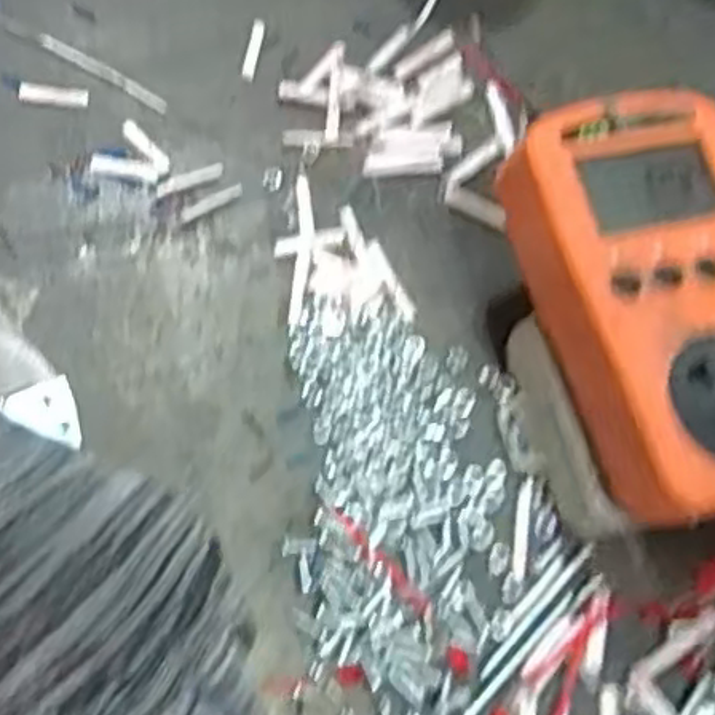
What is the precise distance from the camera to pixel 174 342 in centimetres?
34.1

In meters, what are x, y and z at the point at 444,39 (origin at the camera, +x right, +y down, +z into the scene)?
(0.034, -0.137, 0.416)

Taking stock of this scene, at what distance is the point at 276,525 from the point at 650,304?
0.14m

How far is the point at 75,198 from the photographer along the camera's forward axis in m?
0.35

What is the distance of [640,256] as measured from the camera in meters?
0.30

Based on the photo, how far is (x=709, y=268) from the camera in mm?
310

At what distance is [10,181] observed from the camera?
350 millimetres

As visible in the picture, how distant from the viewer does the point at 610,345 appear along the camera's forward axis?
300mm

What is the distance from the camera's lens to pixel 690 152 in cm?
32.6

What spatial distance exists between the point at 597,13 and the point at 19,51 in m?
0.26

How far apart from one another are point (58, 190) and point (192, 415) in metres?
0.11

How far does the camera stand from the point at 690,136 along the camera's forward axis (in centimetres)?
32.7

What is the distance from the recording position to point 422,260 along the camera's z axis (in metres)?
0.38

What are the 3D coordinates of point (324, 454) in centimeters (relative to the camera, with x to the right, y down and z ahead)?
(-1.4, 3.4, 33.9)

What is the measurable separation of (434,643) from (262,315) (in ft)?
0.42

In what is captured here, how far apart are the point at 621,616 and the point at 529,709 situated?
0.150 ft

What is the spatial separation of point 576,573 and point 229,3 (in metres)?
0.27

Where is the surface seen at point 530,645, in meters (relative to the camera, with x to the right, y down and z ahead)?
(0.053, 0.094, 0.329)
